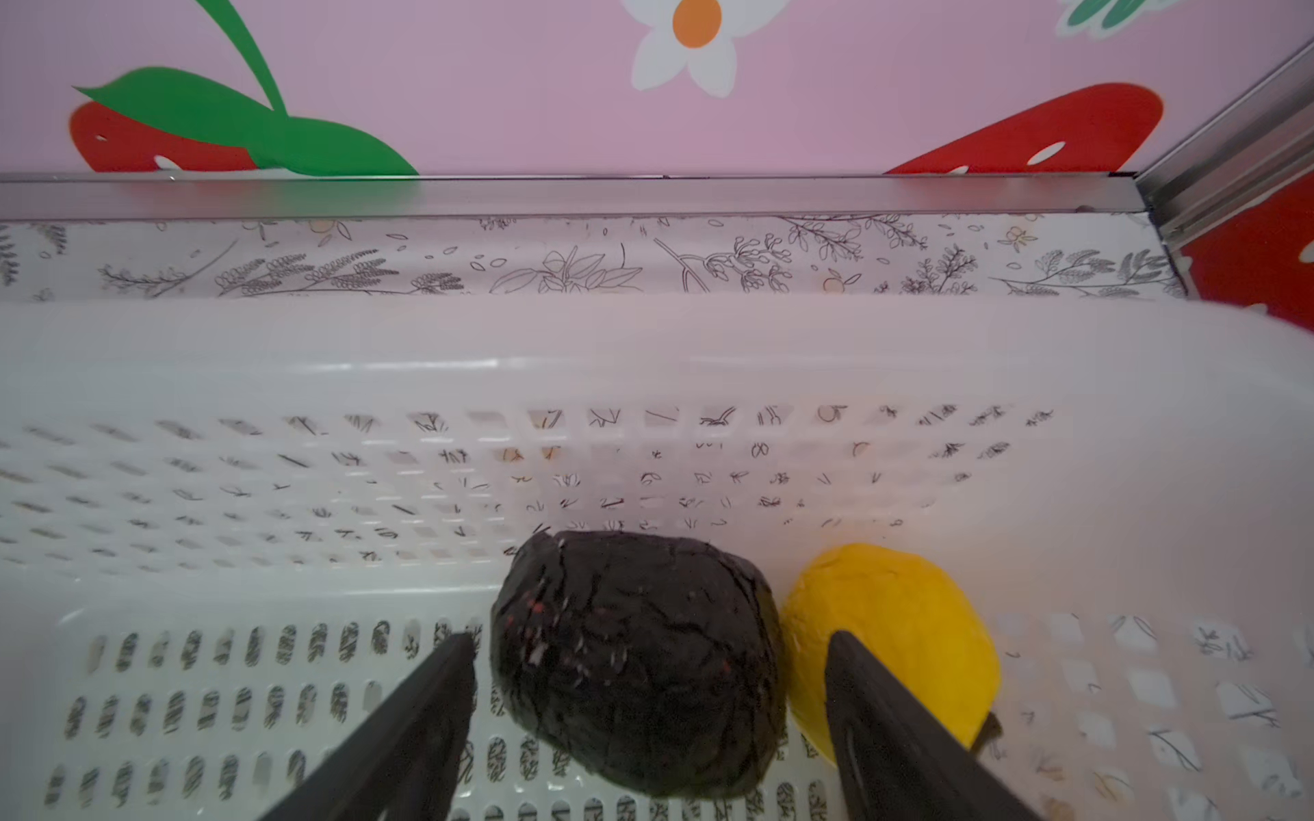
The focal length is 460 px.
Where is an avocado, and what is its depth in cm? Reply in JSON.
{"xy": [634, 668], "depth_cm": 9.5}
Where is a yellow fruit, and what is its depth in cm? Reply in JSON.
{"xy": [904, 618], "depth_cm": 10.8}
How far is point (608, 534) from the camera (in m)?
0.12
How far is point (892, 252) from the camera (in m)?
0.21
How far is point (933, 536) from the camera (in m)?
0.14
